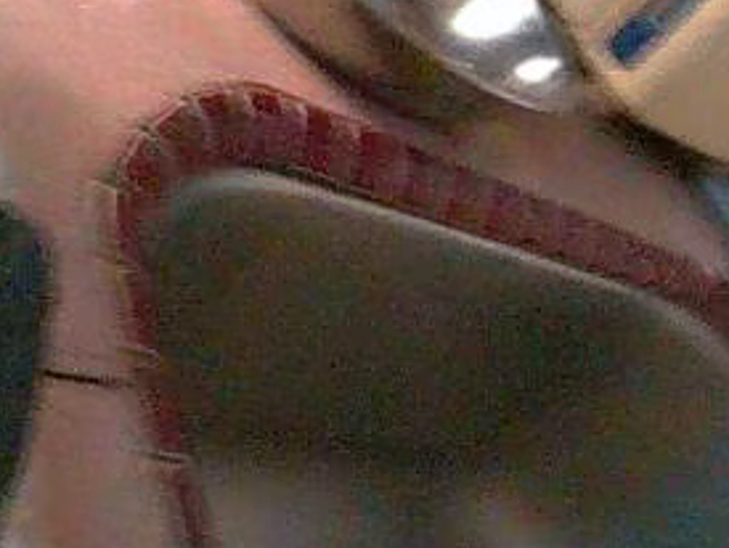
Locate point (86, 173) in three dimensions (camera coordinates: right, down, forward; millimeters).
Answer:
(-53, -19, 199)

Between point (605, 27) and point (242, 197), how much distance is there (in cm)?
20.3

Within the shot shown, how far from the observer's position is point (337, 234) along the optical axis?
29.9 centimetres

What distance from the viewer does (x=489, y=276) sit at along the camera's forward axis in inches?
13.56

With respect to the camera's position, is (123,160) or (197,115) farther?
(197,115)

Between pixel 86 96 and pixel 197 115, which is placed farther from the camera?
pixel 197 115

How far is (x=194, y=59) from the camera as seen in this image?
0.260 meters

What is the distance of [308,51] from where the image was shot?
0.298 metres

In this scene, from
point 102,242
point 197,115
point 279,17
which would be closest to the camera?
point 102,242

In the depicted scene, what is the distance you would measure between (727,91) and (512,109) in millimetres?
140

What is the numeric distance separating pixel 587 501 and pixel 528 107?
7.33 inches

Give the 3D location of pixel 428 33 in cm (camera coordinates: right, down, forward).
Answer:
(2.2, -8.7, 38.0)

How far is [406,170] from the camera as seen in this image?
0.306m

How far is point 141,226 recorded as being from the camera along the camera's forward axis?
213 mm

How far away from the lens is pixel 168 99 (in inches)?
9.49

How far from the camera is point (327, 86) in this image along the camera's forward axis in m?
0.298

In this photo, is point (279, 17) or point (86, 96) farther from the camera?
point (279, 17)

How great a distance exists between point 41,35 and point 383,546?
258 mm

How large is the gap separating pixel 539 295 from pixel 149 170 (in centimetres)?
17.6

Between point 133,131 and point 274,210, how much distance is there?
0.205ft

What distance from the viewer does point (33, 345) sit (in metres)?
0.094

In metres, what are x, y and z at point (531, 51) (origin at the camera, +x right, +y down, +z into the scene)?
(0.057, -0.077, 0.366)

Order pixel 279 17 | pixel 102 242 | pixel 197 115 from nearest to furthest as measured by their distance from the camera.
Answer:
pixel 102 242 → pixel 197 115 → pixel 279 17
